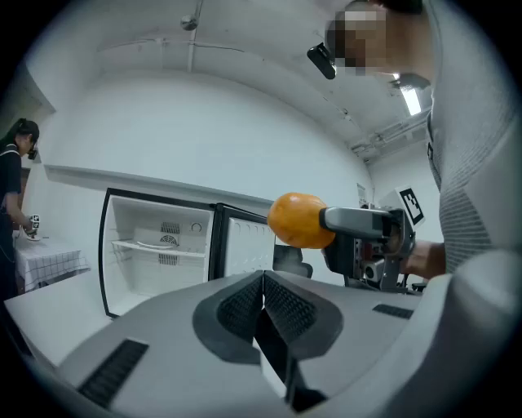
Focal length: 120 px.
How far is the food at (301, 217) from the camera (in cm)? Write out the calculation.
Real span ≈ 6.7 cm
Endpoints: (300, 247), (303, 194)
Span in the image = √((303 − 300)² + (247 − 194)²) = 53 px
Depth = focal length × real span ÷ span in the image = 120 × 6.7 ÷ 53 = 15.2 cm
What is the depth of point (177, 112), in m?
0.886
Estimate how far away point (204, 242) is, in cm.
54.3
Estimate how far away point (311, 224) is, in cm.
13.5
